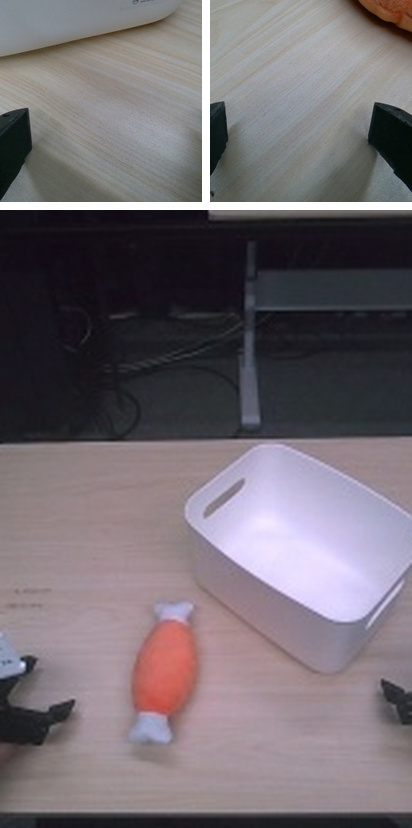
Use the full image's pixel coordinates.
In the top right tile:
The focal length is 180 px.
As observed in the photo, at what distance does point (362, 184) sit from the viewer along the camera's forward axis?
101 millimetres

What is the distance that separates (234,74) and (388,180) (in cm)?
11.4

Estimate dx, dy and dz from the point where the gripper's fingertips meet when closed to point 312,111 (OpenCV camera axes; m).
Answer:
(0.009, -0.001, 0.003)

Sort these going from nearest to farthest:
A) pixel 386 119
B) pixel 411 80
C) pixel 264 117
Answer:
pixel 386 119
pixel 264 117
pixel 411 80

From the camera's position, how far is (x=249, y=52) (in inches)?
5.21

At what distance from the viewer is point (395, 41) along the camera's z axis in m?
0.155

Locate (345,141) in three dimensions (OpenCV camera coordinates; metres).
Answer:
(0.019, 0.024, 0.111)

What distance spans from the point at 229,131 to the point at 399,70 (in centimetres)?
12.4

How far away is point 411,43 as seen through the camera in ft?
0.514

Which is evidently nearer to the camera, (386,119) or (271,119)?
(386,119)

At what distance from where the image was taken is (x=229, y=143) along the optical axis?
0.328 ft

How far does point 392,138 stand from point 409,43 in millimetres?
104

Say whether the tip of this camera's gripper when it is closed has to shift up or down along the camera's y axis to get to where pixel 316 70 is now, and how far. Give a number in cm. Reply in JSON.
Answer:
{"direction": "up", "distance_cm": 2.9}

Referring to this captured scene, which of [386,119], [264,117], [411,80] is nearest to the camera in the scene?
[386,119]

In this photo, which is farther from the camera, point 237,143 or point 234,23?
point 234,23

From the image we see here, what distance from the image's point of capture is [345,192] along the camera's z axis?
98 mm

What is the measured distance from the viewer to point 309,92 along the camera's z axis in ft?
0.403

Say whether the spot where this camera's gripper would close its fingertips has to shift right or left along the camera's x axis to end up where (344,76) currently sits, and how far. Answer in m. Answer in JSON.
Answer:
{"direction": "right", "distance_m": 0.031}

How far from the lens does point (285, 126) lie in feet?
0.359

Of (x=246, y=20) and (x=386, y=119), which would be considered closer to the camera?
(x=386, y=119)

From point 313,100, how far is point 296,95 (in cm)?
1.2

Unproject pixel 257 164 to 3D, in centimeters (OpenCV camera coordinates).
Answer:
(-2.9, 3.5, 9.7)

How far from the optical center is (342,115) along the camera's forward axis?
118 mm

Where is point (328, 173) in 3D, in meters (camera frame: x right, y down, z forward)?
(0.009, 0.039, 0.101)

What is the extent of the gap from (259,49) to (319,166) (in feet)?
0.306

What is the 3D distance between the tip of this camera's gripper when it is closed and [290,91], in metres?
0.017

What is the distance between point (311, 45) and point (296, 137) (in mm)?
74
